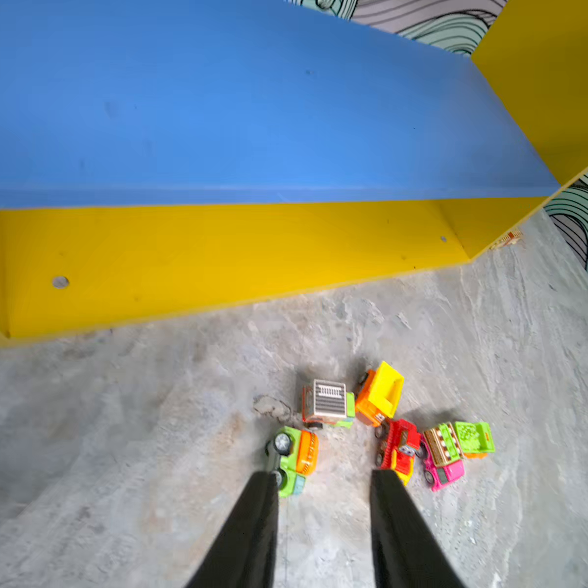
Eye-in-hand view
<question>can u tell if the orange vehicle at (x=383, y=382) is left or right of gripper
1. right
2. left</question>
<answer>1. right</answer>
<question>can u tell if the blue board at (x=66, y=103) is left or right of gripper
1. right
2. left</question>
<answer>2. left</answer>
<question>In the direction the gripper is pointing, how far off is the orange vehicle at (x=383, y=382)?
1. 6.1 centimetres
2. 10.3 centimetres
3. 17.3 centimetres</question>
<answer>3. 17.3 centimetres</answer>
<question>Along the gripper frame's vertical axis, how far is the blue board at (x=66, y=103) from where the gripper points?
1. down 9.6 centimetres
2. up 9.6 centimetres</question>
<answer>2. up 9.6 centimetres</answer>
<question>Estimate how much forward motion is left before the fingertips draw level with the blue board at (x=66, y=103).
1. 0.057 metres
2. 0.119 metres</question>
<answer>2. 0.119 metres</answer>
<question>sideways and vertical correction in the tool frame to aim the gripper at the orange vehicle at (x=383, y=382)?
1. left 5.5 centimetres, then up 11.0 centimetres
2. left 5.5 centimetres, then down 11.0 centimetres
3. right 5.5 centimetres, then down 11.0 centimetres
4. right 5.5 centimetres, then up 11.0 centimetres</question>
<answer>3. right 5.5 centimetres, then down 11.0 centimetres</answer>
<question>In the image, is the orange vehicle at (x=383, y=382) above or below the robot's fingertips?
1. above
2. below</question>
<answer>1. above</answer>
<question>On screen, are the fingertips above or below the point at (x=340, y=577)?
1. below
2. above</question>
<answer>2. above</answer>
